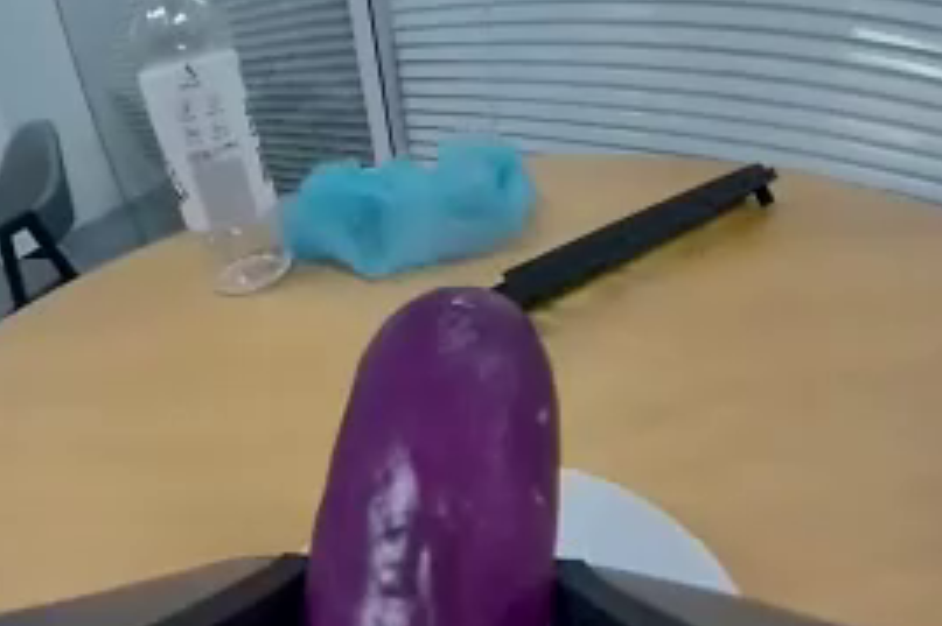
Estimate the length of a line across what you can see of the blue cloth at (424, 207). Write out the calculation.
True span ≈ 19.4 cm
Endpoints: (280, 232), (532, 190)
Span in the image = √((532 - 280)² + (232 - 190)²) = 255 px
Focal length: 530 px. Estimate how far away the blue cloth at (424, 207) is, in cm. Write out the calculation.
Distance = focal length · true span / span in the image = 530 · 19.4 / 255 = 40.3 cm
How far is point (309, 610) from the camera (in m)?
0.08
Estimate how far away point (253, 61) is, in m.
0.86
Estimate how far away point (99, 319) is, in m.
0.37
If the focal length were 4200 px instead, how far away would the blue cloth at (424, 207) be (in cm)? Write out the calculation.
Distance = focal length · true span / span in the image = 4200 · 19.4 / 255 = 319.5 cm
